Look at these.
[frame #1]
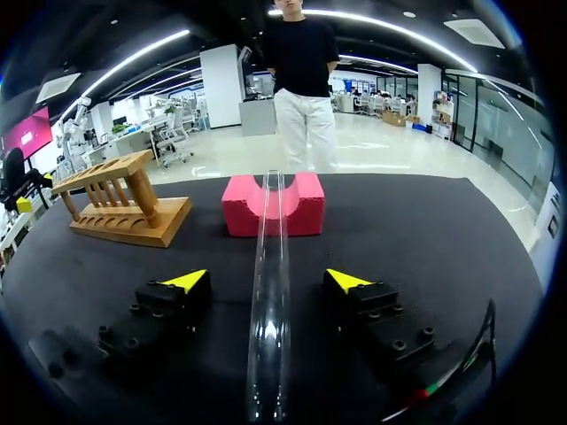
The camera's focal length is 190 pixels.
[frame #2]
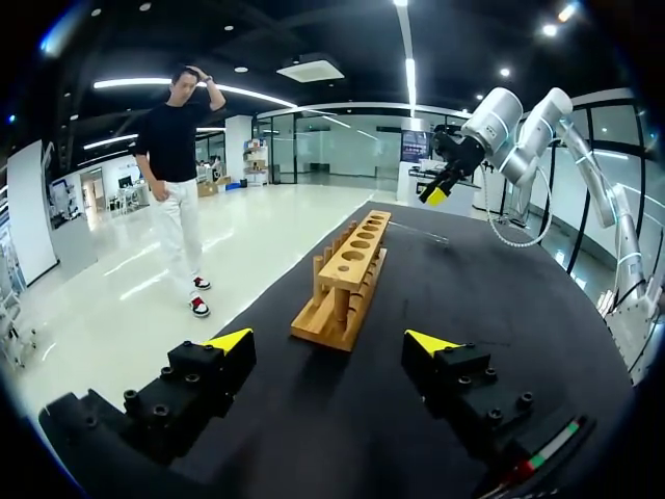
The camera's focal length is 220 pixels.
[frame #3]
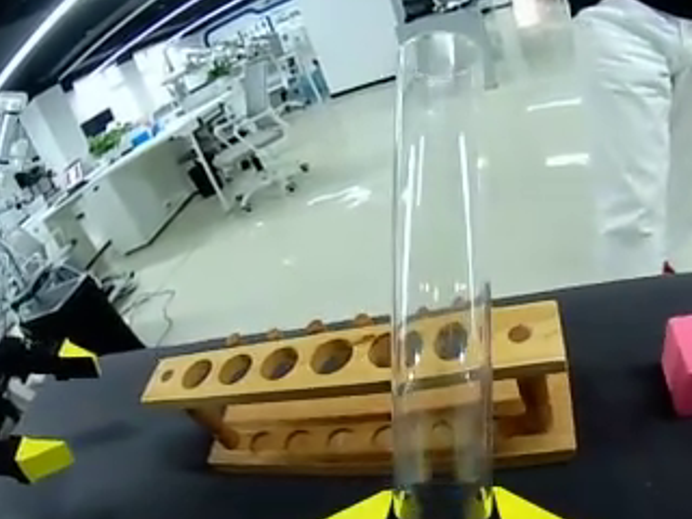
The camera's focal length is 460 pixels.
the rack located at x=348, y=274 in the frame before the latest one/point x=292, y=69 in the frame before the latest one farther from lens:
Point x=292, y=69 in the frame before the latest one
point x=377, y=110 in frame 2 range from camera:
4.9 metres
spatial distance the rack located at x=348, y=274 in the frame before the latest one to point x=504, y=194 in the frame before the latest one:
5.2 metres
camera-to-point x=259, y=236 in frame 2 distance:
2.7 metres
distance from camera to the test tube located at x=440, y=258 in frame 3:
0.1 metres
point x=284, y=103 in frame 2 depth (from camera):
4.4 metres
